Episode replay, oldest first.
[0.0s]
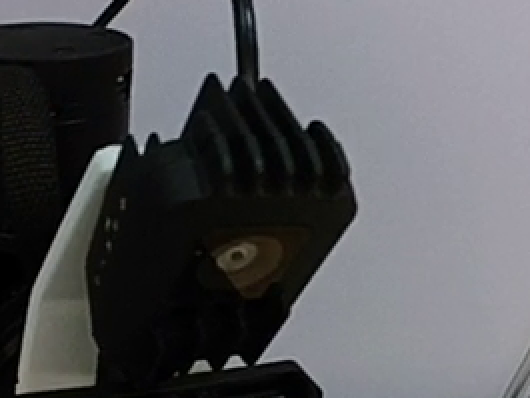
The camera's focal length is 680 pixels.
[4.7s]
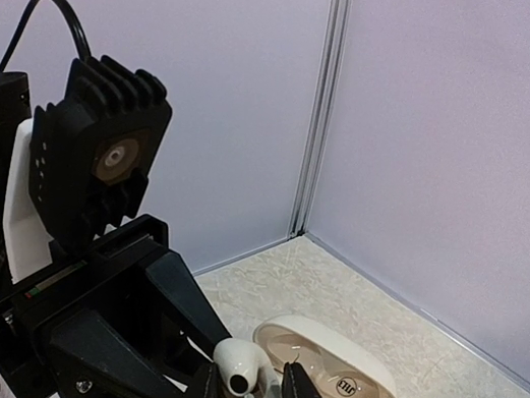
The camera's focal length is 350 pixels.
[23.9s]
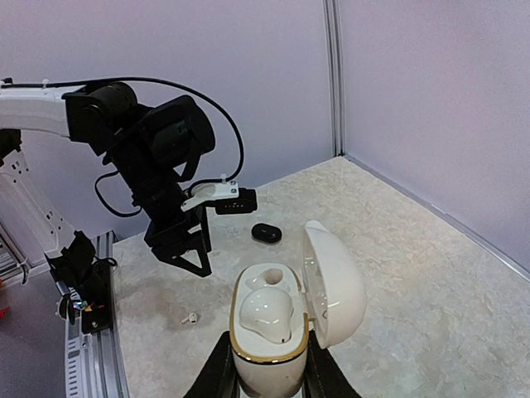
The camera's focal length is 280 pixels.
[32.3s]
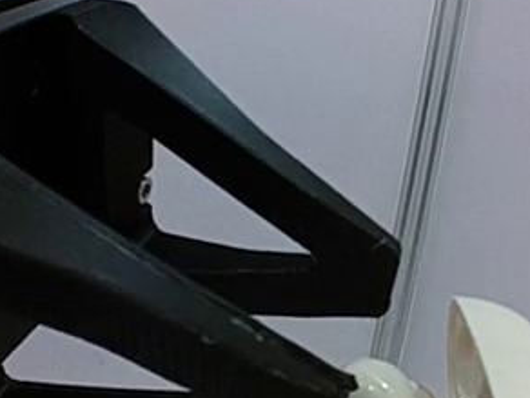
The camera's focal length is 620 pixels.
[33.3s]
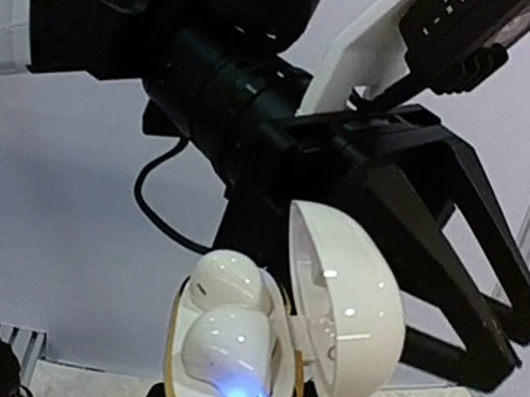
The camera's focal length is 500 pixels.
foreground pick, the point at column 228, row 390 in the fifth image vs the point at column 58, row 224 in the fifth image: point at column 228, row 390 in the fifth image
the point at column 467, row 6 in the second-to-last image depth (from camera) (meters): 0.74
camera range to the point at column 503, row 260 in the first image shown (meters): 0.70
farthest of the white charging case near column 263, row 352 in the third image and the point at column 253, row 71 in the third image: point at column 253, row 71 in the third image
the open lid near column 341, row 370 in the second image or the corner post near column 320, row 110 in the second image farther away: corner post
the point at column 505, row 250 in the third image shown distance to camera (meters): 0.44
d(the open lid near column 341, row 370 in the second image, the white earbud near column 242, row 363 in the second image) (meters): 0.03
